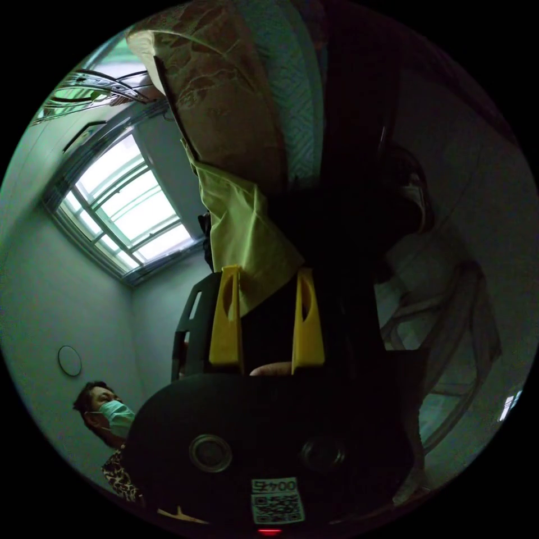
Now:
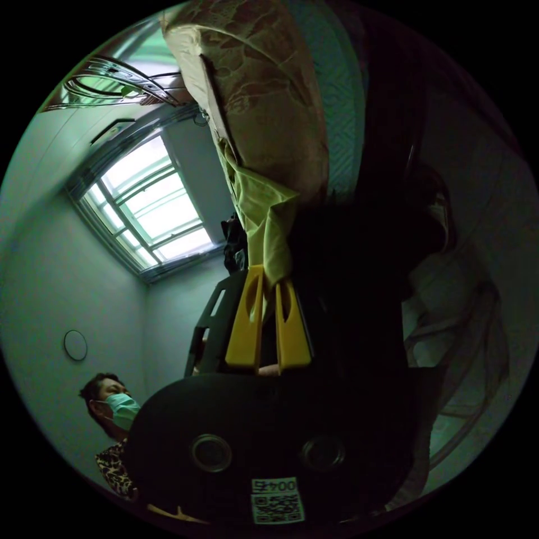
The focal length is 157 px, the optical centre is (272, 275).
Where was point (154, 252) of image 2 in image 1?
[134, 254]
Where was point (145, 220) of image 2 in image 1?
[122, 222]
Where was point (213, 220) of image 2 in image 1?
[190, 215]
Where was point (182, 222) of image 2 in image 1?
[159, 220]
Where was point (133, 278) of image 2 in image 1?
[116, 284]
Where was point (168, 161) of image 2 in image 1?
[141, 160]
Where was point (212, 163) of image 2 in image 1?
[185, 157]
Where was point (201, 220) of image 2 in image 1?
[179, 217]
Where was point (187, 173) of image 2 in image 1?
[160, 169]
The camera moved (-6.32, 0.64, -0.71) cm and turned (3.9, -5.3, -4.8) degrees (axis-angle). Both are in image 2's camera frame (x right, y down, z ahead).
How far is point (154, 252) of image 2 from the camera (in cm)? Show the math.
Same point in image 1: (134, 254)
Lens distortion: too large to triangulate
Depth ≈ 335.6 cm
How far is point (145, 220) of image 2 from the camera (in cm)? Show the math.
Same point in image 1: (122, 222)
Lens distortion: too large to triangulate
Depth ≈ 280.3 cm
